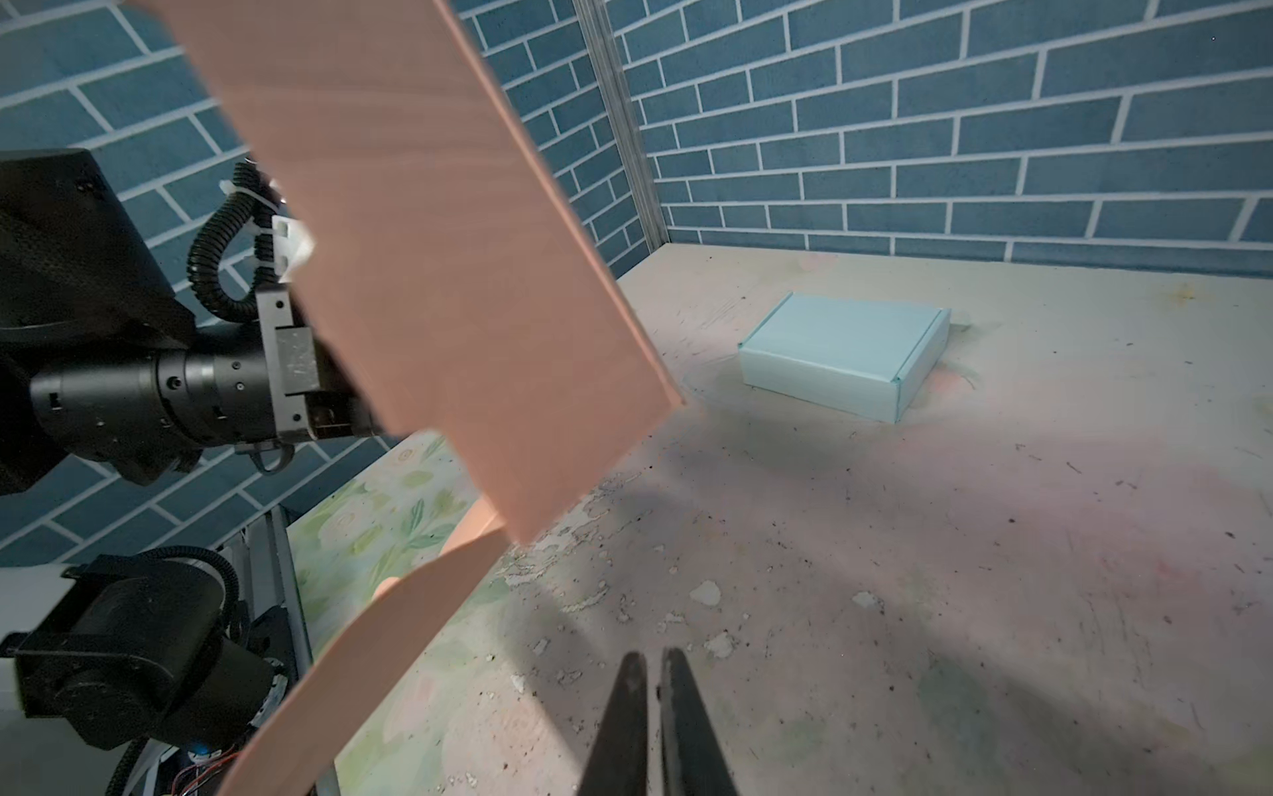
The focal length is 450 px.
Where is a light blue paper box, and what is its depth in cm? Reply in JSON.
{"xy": [846, 355], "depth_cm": 38.7}
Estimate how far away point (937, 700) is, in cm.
23.5
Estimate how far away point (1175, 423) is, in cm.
30.0
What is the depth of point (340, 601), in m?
0.43
